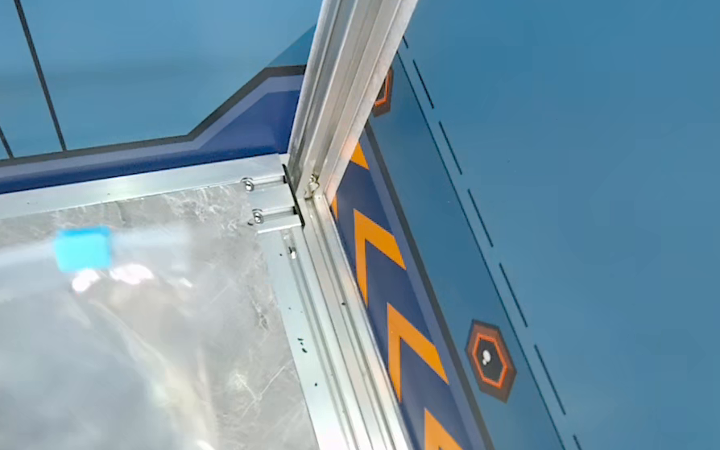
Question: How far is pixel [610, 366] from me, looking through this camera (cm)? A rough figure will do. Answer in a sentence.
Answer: In this image, the depth of pixel [610, 366] is roughly 24 cm.

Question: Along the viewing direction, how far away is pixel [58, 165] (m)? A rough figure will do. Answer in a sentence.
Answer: Pixel [58, 165] has a depth from the camera of 0.41 m.

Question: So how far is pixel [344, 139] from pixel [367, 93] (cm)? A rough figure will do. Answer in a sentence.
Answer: A string stretched from pixel [344, 139] to pixel [367, 93] would measure 5 cm.

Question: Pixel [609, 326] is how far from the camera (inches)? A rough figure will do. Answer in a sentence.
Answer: The estimated depth of pixel [609, 326] from the camera is 9 in.

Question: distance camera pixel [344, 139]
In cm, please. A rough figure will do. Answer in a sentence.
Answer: Pixel [344, 139] sits 45 cm from the camera.

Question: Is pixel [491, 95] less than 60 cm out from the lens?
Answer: Yes

